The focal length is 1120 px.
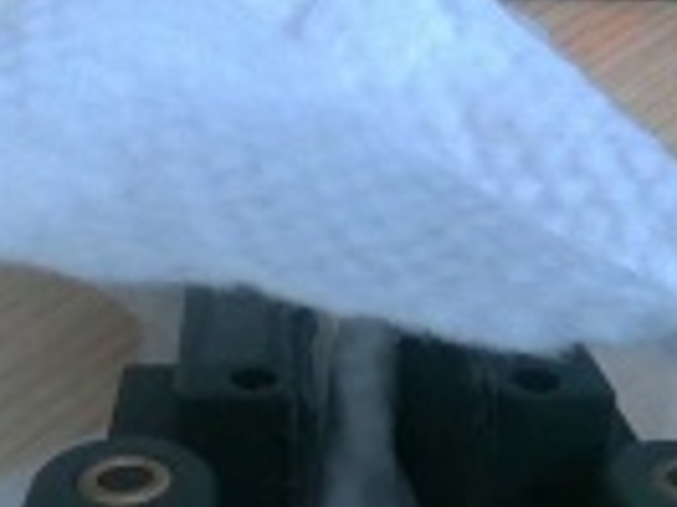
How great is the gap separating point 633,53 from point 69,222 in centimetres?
10.4

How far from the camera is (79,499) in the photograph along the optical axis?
6.8cm

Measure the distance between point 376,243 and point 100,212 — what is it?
21 millimetres

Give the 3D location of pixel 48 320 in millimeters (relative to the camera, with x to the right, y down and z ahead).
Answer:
(-32, 7, 120)

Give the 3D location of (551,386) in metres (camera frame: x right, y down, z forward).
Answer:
(0.014, 0.009, 0.077)

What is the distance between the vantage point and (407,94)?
0.305ft

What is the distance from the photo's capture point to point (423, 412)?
89mm

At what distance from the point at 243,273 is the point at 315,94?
1.8 cm

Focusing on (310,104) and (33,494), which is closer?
(33,494)

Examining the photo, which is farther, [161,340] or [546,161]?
[161,340]

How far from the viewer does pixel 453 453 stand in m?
0.081

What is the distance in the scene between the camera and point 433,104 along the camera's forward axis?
9.3 cm

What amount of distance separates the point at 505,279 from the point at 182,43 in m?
0.032

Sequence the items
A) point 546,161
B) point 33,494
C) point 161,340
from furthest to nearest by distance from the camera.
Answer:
point 161,340, point 546,161, point 33,494

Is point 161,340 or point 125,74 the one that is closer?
point 125,74

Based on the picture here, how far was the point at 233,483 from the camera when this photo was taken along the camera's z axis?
0.248 feet

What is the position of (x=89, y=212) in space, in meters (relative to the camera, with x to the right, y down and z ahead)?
(-0.019, -0.003, 0.082)

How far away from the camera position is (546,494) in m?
0.077

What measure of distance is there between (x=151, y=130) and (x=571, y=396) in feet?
0.121

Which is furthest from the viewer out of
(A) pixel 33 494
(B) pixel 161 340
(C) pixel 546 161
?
(B) pixel 161 340

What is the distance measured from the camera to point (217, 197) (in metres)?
0.084

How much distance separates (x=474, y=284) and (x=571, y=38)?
8.9 cm

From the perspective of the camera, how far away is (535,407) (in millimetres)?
75
